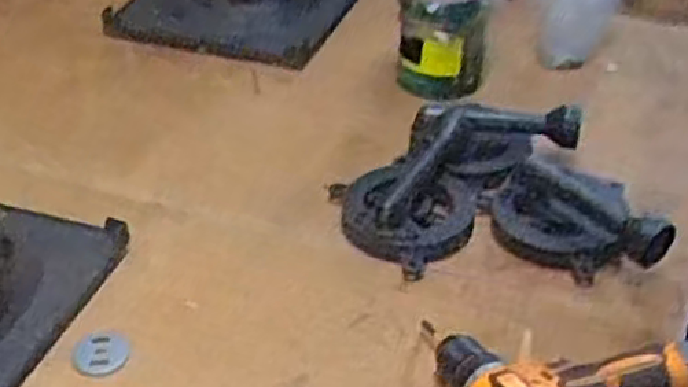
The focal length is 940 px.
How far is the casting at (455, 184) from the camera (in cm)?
105.2
